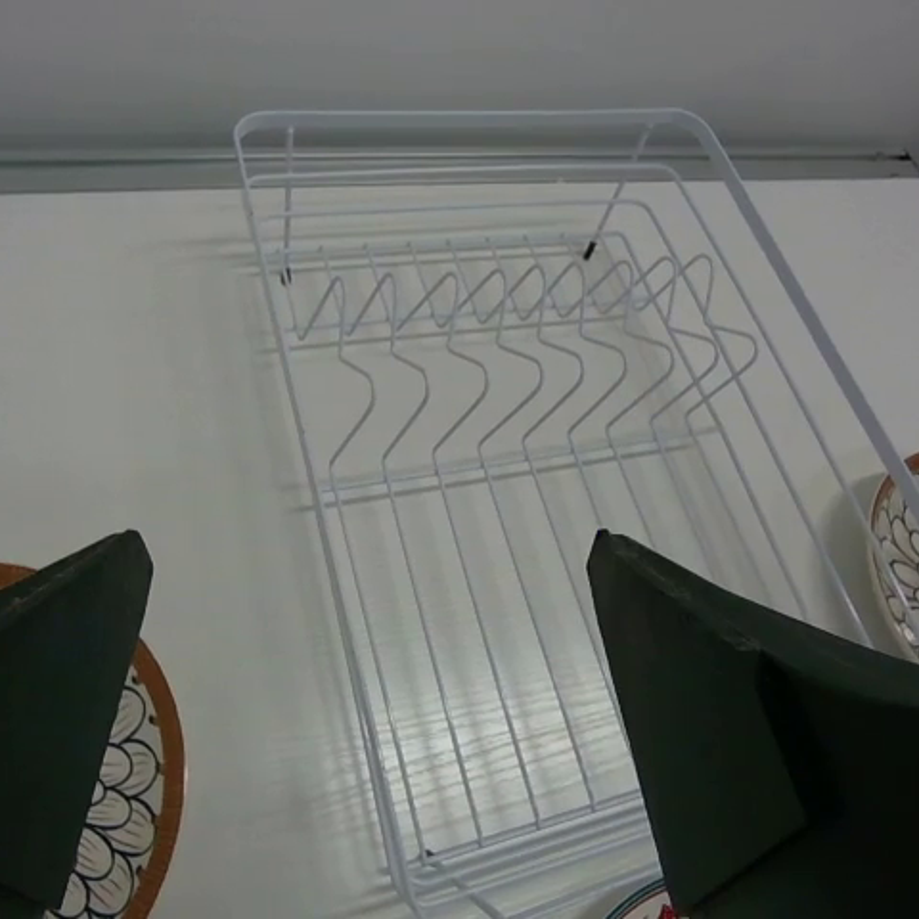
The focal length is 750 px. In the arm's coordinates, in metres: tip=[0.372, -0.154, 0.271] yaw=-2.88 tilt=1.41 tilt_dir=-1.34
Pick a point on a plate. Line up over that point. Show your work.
Plate: at (129, 837)
Going straight down, the gripper lands at: (275, 762)
Gap right in the image ≈ -0.062 m
Gap up in the image ≈ -0.035 m
Image right, in the arm's axes = (cos(yaw), sin(yaw)) = (cos(-2.88), sin(-2.88)) = (-0.966, -0.259)
Image up, in the arm's axes = (-sin(yaw), cos(yaw)) = (0.259, -0.966)
Move = gap right × image right + gap up × image up = -0.062 × (-0.966, -0.259) + (-0.035) × (0.259, -0.966) = (0.051, 0.050) m
New position = tip + move = (0.372, -0.154) + (0.051, 0.050) = (0.423, -0.104) m
Length of the move = √(0.051² + 0.050²) = 0.071 m
Lined up before the move (within 0.02 m)? 0.071 ≥ 0.02, so no
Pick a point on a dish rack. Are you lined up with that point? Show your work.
Dish rack: at (537, 362)
Going straight down, the gripper lands at: (275, 762)
Gap right in the image ≈ 0.153 m
Gap up in the image ≈ 0.256 m
Image right, in the arm's axes = (cos(yaw), sin(yaw)) = (cos(-2.88), sin(-2.88)) = (-0.966, -0.259)
Image up, in the arm's axes = (-sin(yaw), cos(yaw)) = (0.259, -0.966)
Move = gap right × image right + gap up × image up = 0.153 × (-0.966, -0.259) + 0.256 × (0.259, -0.966) = (-0.081, -0.287) m
New position = tip + move = (0.372, -0.154) + (-0.081, -0.287) = (0.291, -0.441) m
Length of the move = √((-0.081)² + (-0.287)²) = 0.298 m
Lined up (within 0.02 m)? 0.298 ≥ 0.02, so no
